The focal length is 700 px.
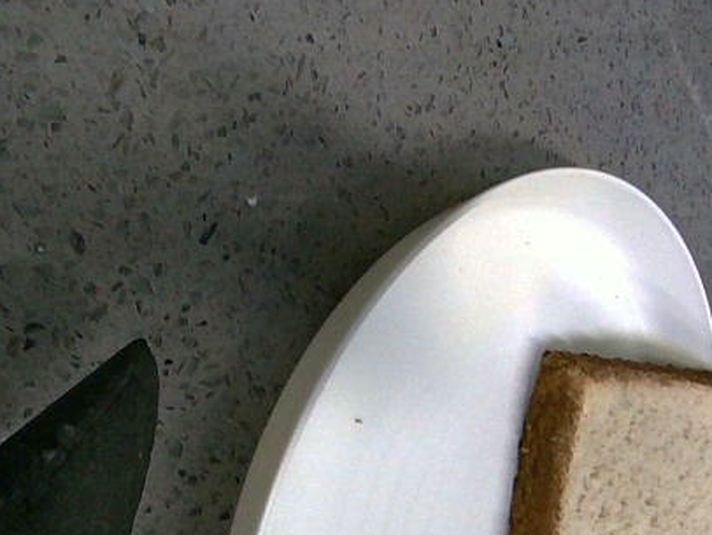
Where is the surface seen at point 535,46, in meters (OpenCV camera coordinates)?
(0.048, -0.058, 0.181)

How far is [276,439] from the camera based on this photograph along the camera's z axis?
12.3 centimetres

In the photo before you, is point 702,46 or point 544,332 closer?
point 544,332

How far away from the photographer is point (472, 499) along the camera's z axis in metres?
0.17

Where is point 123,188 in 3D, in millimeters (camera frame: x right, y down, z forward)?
(-38, -13, 115)

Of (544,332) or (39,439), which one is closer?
(39,439)

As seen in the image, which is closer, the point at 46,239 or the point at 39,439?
the point at 39,439

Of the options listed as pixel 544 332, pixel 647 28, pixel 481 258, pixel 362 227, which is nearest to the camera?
pixel 362 227

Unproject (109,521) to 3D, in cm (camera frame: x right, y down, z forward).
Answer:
(-3.0, 3.1, 8.8)

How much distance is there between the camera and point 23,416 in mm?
109

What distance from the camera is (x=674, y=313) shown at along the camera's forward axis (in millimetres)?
215

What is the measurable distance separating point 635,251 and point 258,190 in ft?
0.39

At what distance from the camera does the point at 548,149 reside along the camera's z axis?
7.37 inches

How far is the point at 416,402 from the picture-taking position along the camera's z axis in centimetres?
15.8

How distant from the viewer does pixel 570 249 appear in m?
0.19

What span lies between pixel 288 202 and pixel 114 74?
0.128 feet

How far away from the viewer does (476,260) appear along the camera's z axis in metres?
0.17

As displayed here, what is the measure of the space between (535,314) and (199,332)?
0.10 m

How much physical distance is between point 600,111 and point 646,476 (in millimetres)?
104

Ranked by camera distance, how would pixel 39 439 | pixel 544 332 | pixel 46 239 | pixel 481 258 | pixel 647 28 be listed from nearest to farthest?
1. pixel 39 439
2. pixel 46 239
3. pixel 481 258
4. pixel 544 332
5. pixel 647 28

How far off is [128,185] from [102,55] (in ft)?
0.07

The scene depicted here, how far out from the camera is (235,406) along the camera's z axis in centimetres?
13.1

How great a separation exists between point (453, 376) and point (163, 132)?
0.09 metres
